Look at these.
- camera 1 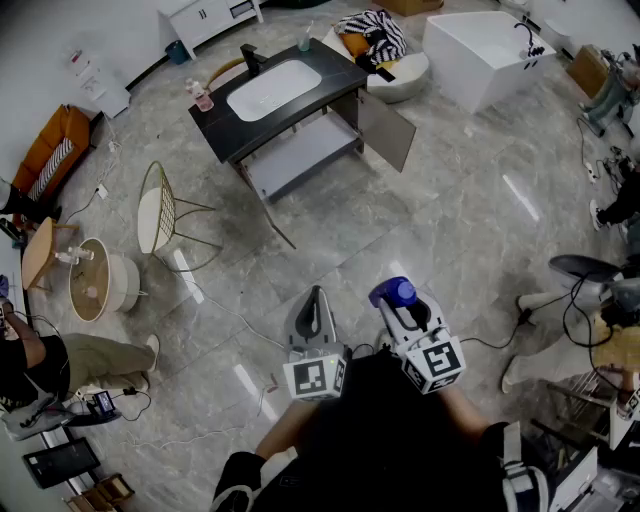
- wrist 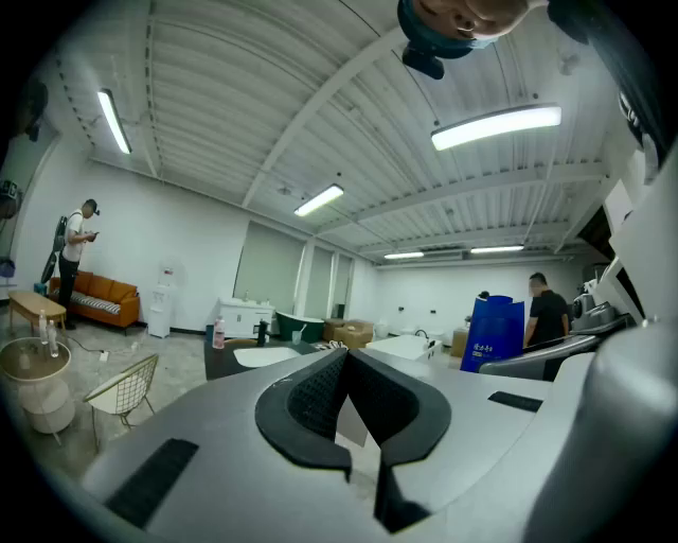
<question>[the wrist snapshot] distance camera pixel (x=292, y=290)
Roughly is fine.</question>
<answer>3.9 m.</answer>
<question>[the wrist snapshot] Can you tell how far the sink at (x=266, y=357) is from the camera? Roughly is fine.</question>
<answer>0.9 m.</answer>
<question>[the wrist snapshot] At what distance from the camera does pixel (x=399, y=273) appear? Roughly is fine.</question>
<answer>5.4 m.</answer>
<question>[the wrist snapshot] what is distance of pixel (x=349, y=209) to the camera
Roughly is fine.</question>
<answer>3.0 m.</answer>
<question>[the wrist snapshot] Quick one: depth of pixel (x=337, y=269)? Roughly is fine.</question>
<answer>4.9 m.</answer>
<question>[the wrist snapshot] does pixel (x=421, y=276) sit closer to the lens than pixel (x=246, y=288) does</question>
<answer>Nope.</answer>
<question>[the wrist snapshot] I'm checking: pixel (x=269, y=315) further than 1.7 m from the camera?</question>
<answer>Yep.</answer>
